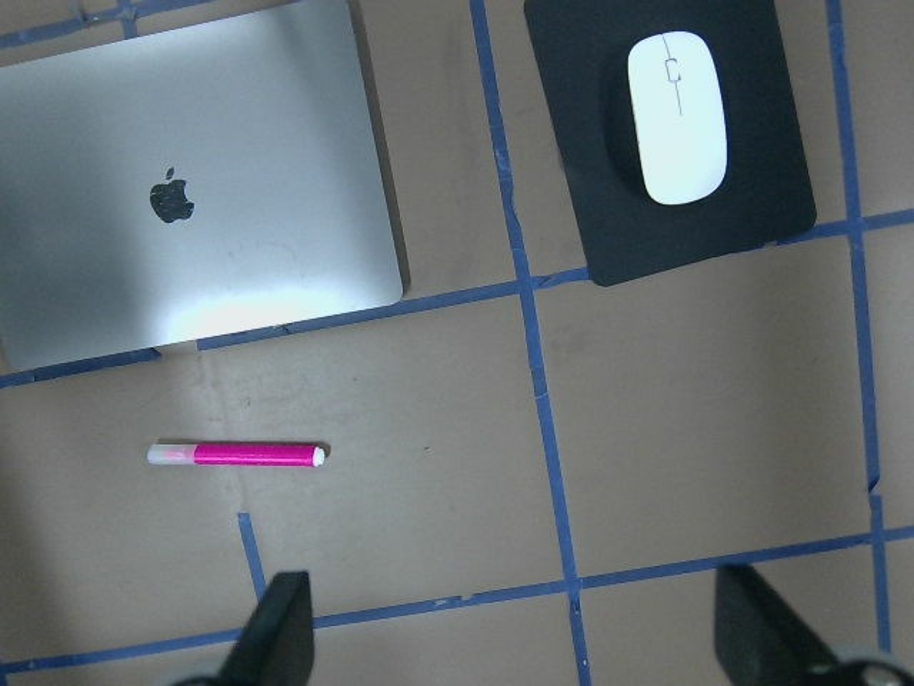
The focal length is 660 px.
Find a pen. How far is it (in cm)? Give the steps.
Pixel: (163, 453)
Edges: (147, 452), (324, 455)
Apparent size = sqrt((324 - 147)**2 + (455 - 452)**2) = 177 px
Physical size ~ 14.0 cm
Depth = focal length * physical size / apparent size = 660 * 14.0 / 177 = 52.2 cm
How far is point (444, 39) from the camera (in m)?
0.463
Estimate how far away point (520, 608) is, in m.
0.534
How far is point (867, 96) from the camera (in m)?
0.461
